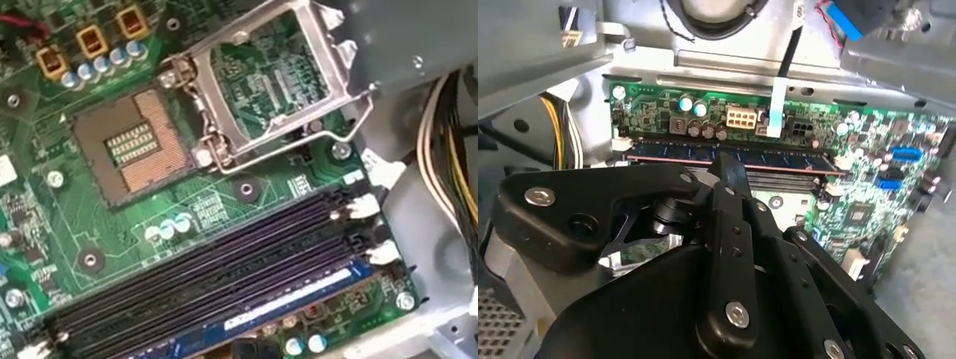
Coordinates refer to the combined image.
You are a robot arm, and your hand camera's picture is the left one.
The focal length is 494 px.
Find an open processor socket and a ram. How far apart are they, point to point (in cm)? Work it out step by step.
Open processor socket: at (132, 147), depth ≈ 20.8 cm
Ram: at (220, 327), depth ≈ 19.7 cm
Gap in the image plane ≈ 8.2 cm
Depth gap = 20.8 - 19.7 = 1.1 cm
Total distance = √(gap in the image plane² + depth gap²) = √(8.2² + 1.1²) = 8.3 cm
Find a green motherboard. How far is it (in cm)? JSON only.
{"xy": [132, 213], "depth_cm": 21.2}
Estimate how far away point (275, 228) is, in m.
0.207
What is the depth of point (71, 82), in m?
0.198
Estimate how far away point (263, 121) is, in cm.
20.6
